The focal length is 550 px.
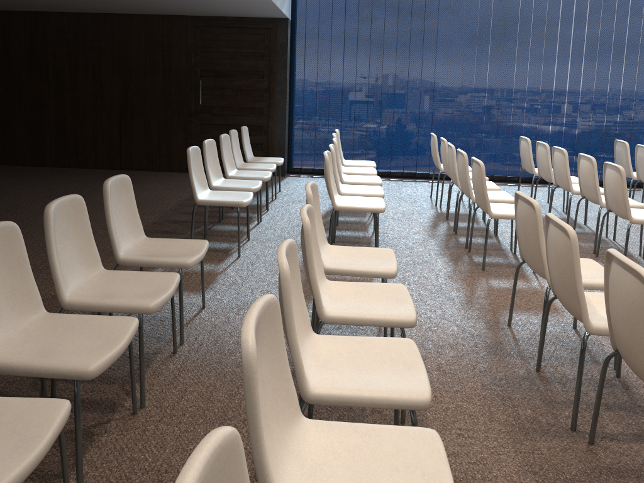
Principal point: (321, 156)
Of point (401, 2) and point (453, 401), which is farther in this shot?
point (401, 2)

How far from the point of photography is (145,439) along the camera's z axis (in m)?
2.27

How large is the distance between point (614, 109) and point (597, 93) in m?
0.38

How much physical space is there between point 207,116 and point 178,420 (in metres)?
6.66

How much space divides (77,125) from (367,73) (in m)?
4.70

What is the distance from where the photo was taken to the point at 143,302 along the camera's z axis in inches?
97.9

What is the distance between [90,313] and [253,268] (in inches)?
51.7

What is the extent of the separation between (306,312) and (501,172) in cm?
721

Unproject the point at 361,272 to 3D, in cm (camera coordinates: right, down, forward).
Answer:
(22, 64, 304)

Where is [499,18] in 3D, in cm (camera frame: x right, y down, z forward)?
(272, -212, 847)

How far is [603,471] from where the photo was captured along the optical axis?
7.14 feet

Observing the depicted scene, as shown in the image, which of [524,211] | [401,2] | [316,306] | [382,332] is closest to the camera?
[316,306]

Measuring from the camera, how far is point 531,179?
345 inches

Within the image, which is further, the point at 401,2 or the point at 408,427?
the point at 401,2

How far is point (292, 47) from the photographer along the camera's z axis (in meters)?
8.68

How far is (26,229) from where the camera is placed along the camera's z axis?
5309 millimetres

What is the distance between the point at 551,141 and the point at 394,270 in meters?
6.51

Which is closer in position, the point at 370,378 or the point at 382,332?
the point at 370,378

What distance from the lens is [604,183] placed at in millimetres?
4871

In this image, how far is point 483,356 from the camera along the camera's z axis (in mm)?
3080

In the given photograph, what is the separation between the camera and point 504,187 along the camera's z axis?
846 centimetres

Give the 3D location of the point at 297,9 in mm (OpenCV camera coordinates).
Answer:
(-378, -2292, 8614)

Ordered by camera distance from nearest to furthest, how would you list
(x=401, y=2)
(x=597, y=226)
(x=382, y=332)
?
1. (x=382, y=332)
2. (x=597, y=226)
3. (x=401, y=2)
